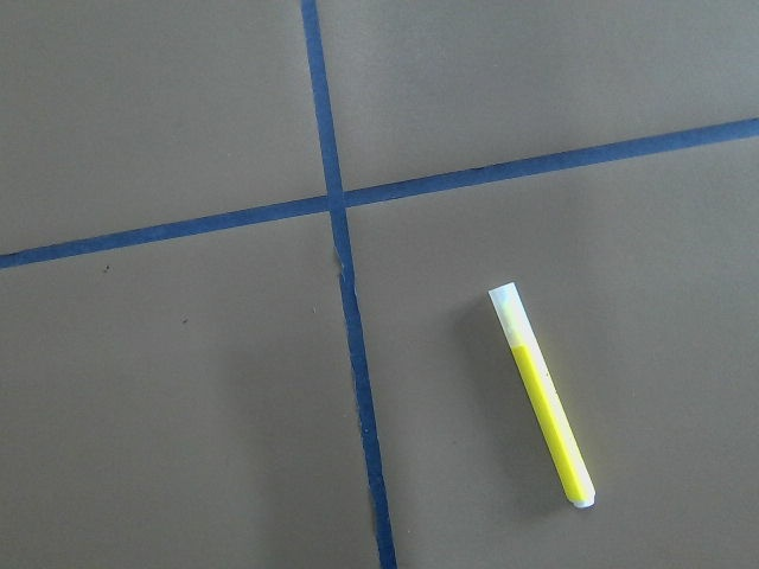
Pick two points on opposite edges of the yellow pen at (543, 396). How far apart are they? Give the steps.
Real size ≈ 13.3 cm
Opposite edges: (500, 287), (586, 506)
Size in the image = √((586 - 500)² + (506 - 287)²) = 235 px
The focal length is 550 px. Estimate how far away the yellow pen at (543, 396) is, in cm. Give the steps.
Distance from the camera = focal length × real size / size in the image = 550 × 13.3 / 235 = 31.1 cm
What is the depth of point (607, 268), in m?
0.322
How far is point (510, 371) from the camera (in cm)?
32.8
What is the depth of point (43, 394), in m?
0.368
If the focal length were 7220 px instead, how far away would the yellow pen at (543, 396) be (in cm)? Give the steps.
Distance from the camera = focal length × real size / size in the image = 7220 × 13.3 / 235 = 408.6 cm
